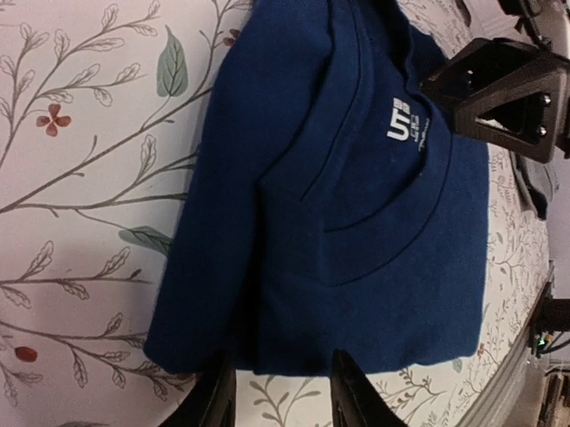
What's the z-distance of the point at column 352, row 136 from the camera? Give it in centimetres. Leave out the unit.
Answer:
12.7
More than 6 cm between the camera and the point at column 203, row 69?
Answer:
yep
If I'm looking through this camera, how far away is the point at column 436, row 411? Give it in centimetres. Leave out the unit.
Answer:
18.2
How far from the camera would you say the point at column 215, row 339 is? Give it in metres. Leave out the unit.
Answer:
0.099
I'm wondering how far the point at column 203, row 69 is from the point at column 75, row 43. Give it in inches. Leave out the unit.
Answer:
2.2
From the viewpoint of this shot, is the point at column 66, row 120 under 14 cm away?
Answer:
yep
